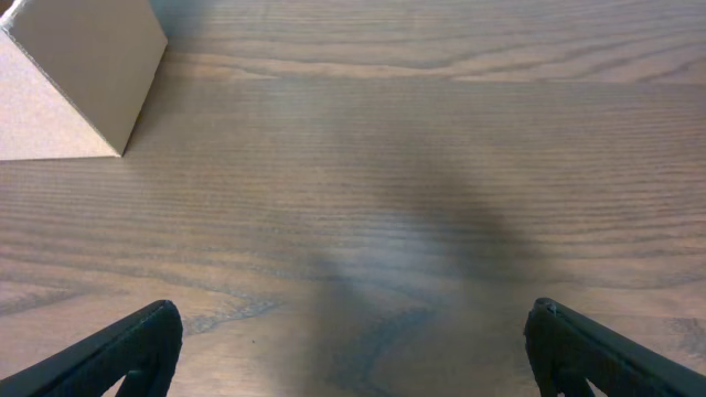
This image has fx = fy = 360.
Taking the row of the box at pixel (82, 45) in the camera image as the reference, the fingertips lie below it.
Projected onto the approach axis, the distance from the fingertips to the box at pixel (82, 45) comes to 158 millimetres.
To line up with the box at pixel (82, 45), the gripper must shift left.
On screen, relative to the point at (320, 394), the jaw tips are higher.
